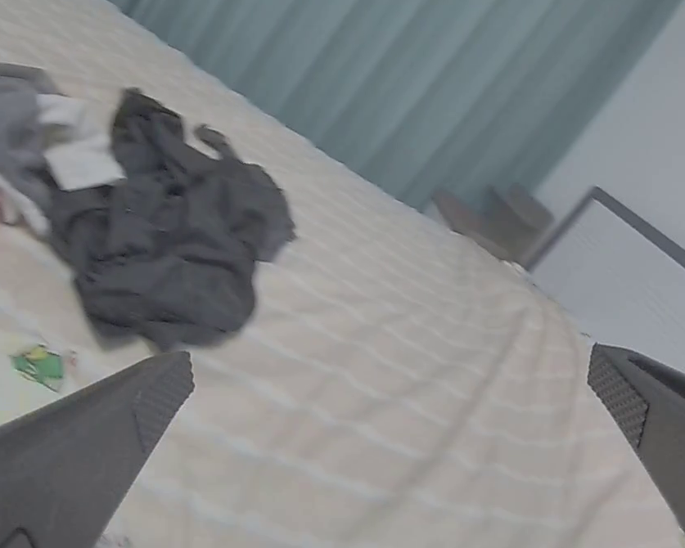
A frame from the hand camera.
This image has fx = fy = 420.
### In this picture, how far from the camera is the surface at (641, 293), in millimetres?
Depth: 1100 mm.

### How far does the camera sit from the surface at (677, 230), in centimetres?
106.8 cm or so.

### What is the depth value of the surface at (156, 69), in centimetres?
It's 90.9 cm away.

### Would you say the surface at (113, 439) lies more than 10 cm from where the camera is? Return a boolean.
False

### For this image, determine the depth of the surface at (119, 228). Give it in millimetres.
I'd estimate 410 mm.

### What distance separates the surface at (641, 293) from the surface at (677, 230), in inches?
roughly 9.0 in

